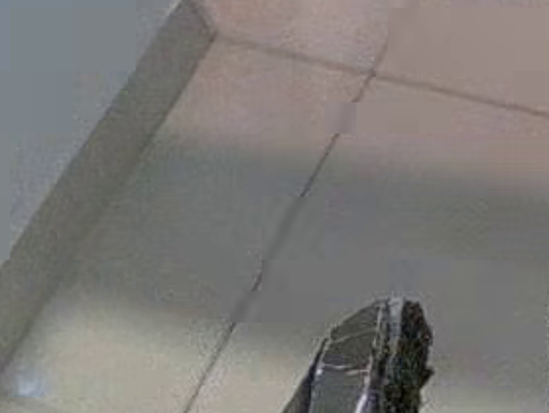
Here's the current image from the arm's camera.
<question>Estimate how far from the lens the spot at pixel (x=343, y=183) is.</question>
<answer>1005 mm</answer>
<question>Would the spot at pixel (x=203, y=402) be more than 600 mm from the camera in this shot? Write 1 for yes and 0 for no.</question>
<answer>1</answer>
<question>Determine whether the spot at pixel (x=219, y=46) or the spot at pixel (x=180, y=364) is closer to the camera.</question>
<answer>the spot at pixel (x=180, y=364)</answer>
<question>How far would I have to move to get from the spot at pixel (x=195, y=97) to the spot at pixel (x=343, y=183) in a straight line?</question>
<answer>277 mm</answer>
